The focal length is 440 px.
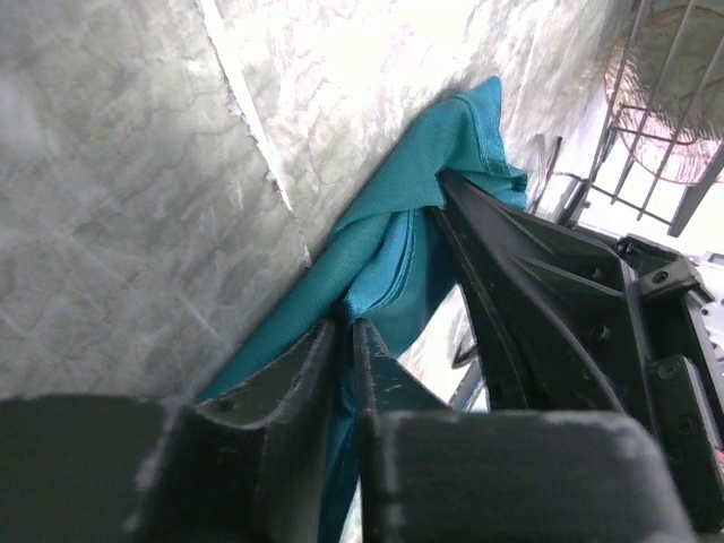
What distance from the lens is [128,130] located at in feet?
0.246

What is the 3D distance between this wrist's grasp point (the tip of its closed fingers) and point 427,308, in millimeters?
46

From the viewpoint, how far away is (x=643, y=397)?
0.130 metres

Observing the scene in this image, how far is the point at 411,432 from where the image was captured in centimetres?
3.7

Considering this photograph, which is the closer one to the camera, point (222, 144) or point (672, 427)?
point (222, 144)

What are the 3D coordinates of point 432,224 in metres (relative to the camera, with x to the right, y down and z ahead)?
(0.027, -0.019, 0.167)

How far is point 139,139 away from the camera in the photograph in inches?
3.05

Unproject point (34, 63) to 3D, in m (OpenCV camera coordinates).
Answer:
(-0.045, -0.029, 0.061)

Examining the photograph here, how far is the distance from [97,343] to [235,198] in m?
0.041

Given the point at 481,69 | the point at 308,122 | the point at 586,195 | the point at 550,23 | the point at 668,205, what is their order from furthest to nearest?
the point at 586,195 > the point at 668,205 > the point at 550,23 > the point at 481,69 > the point at 308,122

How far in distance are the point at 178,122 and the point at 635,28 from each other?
39.7 centimetres

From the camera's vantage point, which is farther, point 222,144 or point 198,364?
point 198,364

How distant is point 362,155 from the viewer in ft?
0.448

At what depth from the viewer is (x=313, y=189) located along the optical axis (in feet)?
0.405

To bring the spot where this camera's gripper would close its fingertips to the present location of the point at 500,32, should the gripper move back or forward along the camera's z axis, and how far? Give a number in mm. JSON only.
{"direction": "forward", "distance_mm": 34}

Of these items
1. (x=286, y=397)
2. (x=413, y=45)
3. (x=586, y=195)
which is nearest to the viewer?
(x=286, y=397)

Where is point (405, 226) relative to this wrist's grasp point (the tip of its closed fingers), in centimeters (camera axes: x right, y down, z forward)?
(2.1, -3.4, 0.1)

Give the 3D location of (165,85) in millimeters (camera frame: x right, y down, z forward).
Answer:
(-34, -33, 77)

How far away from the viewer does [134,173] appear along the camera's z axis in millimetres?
79

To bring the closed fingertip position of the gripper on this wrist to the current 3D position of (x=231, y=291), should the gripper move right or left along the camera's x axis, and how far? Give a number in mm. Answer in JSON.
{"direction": "left", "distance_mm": 27}

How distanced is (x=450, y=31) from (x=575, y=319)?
0.110 metres

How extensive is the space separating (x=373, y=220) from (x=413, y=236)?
0.065 feet

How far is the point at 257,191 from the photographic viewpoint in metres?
0.106

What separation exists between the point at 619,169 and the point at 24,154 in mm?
506

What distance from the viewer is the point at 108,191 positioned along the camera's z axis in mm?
76

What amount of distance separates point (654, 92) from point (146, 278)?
0.438m
